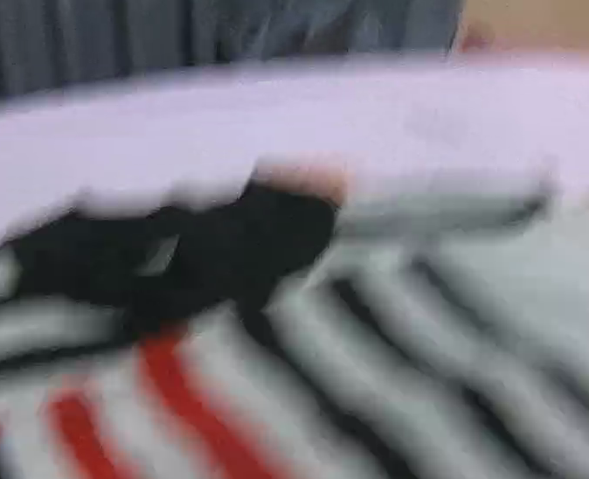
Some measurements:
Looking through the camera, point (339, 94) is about 18.8 in away.
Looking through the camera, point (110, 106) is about 17.5 in away.
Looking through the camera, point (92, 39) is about 53.5 in away.
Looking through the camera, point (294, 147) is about 15.0 in away.
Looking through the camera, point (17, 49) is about 51.4 in away.
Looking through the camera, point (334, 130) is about 16.1 in away.
